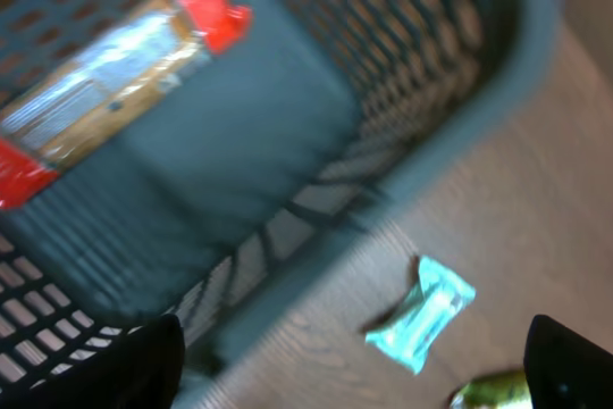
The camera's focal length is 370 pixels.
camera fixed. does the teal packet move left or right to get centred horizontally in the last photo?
left
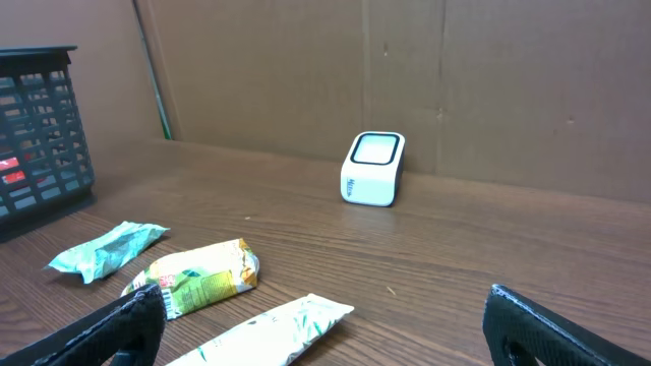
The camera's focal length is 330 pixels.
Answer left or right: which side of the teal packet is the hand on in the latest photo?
right
